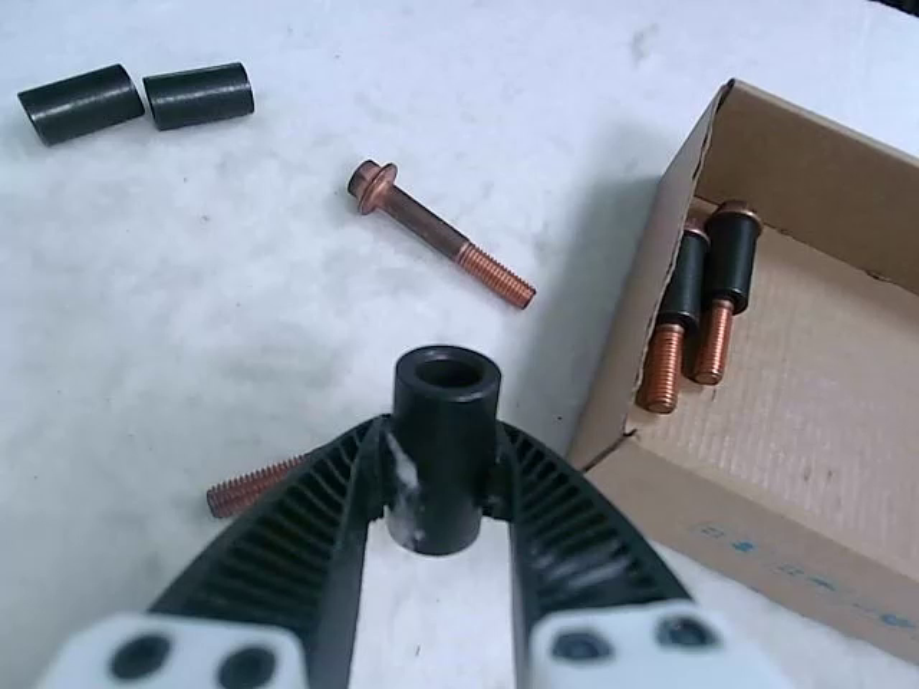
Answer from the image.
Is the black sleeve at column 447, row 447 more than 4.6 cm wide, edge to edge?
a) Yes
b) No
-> b
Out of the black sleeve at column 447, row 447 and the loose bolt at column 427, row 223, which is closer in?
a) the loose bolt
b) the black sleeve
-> b
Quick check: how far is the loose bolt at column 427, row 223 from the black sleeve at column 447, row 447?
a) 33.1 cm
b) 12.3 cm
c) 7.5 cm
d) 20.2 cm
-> b
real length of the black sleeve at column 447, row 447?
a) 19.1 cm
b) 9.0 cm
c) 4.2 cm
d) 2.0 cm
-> c
